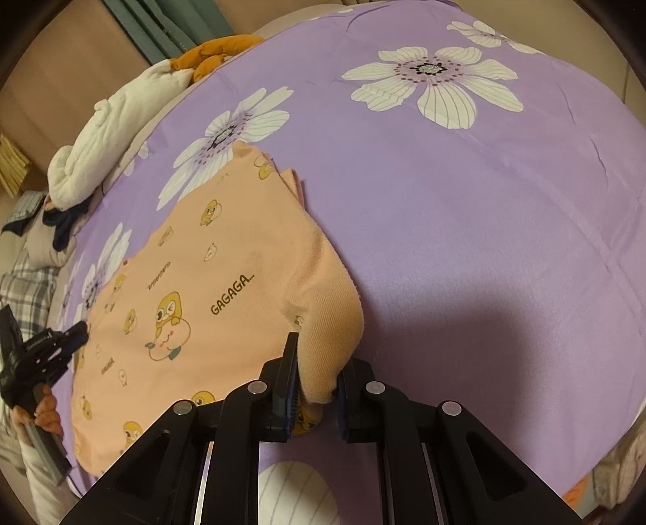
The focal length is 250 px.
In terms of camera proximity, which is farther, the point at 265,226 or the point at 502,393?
the point at 265,226

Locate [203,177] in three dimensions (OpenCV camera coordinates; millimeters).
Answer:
(-139, -117, 252)

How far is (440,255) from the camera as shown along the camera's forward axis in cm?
11.3

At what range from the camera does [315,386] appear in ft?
0.280

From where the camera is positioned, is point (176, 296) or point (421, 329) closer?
point (421, 329)

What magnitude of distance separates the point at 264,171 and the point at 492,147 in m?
0.166

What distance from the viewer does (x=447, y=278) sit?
0.107 m

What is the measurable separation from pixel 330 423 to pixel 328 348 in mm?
39

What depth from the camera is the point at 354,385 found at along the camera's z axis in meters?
0.081

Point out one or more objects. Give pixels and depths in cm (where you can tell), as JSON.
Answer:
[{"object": "peach garment", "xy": [210, 290], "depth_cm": 14.0}, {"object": "purple floral bedsheet", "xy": [484, 226], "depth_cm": 10.9}, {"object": "orange cloth", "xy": [214, 52]}, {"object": "white cloth", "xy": [117, 129]}]

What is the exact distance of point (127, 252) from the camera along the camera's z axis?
0.265 m

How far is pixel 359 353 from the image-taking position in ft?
0.354

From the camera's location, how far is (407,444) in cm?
5.4

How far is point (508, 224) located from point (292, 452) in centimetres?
15.9

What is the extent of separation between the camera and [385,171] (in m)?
0.149

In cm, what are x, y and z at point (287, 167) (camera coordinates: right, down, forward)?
(-2.8, -9.0, 18.9)

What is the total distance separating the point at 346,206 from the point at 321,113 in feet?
0.470

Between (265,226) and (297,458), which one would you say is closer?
(297,458)
